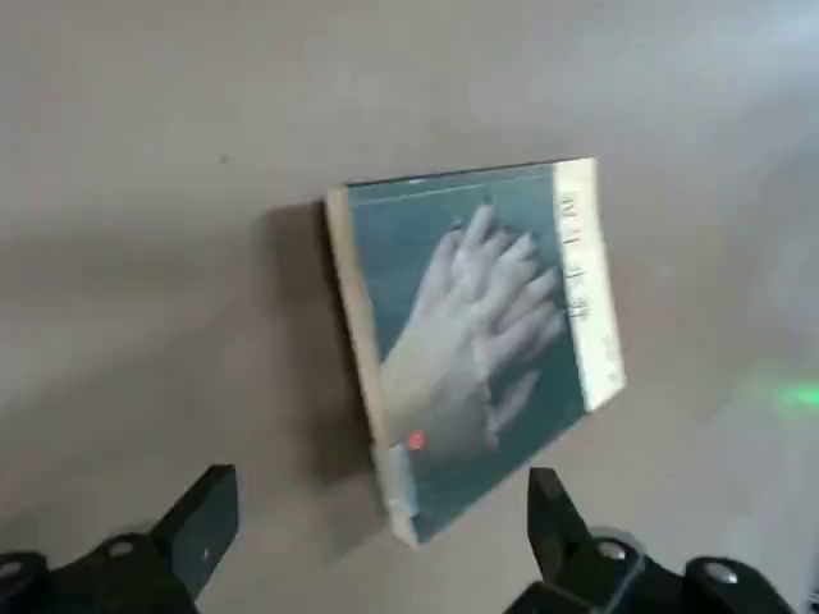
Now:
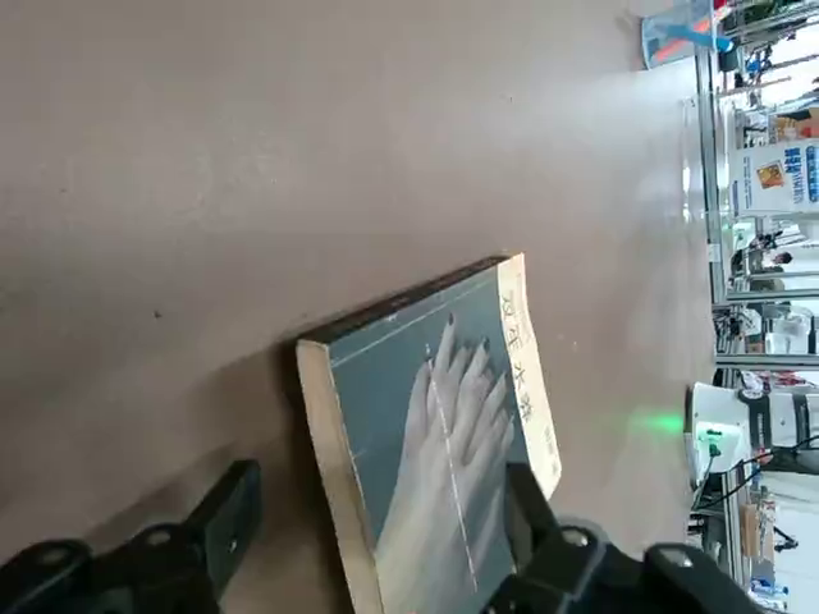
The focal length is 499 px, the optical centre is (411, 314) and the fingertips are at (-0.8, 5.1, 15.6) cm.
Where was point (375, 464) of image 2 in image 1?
[388, 296]
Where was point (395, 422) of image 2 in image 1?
[413, 270]
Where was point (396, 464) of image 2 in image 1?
[409, 303]
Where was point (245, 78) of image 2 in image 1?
out of view
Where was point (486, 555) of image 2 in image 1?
[512, 423]
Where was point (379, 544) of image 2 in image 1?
[386, 361]
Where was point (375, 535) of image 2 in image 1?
[383, 352]
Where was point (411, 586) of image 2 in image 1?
[419, 409]
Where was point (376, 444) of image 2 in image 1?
[391, 280]
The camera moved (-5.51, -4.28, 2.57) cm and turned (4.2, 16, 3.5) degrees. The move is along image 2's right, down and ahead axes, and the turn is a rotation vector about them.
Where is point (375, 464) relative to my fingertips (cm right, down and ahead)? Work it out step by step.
In image 1: (388, 296)
Lens distortion: small
With the camera's turn undone = (388, 296) rotated by (-4.2, -16, -3.5) degrees = (243, 339)
Shift in x = 243 - 375 = -132 px
Pixels from centre = 243 - 411 = -168 px
Depth = (focal length * move right - pixels from centre * move ahead) / shift = (499 * (-5.51) - (-168) * 2.57) / (-132) = (-2749.49 - (-431.76)) / (-132) = -2317.73 / (-132) = 17.6 cm
Right of the camera = (x - centre x) * depth / focal length = (375 - 411) * 17.6 / 499 = -1.3 cm
Down from the camera = (y - centre y) * depth / focal length = (464 - 314) * 17.6 / 499 = 5.3 cm
From the fingertips = (right, down, depth) - fingertips = (-1.3, 5.3, 17.6) - (-0.8, 5.1, 15.6) = (-0.5, 0.2, 2.0) cm
Between the fingers? no
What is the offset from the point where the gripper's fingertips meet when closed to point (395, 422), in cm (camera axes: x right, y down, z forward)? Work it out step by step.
In image 1: (413, 270)
Lens distortion: small
With the camera's turn undone = (413, 270) rotated by (-4.2, -16, -3.5) degrees = (269, 310)
Shift in x = 269 - 395 = -126 px
Pixels from centre = 269 - 411 = -142 px
Depth = (focal length * move right - pixels from centre * move ahead) / shift = (499 * (-5.51) - (-142) * 2.57) / (-126) = (-2749.49 - (-364.94)) / (-126) = -2384.55 / (-126) = 18.9 cm
Right of the camera = (x - centre x) * depth / focal length = (395 - 411) * 18.9 / 499 = -0.6 cm
Down from the camera = (y - centre y) * depth / focal length = (422 - 314) * 18.9 / 499 = 4.1 cm
From the fingertips = (right, down, depth) - fingertips = (-0.6, 4.1, 18.9) - (-0.8, 5.1, 15.6) = (0.2, -1.0, 3.3) cm
Between the fingers? no
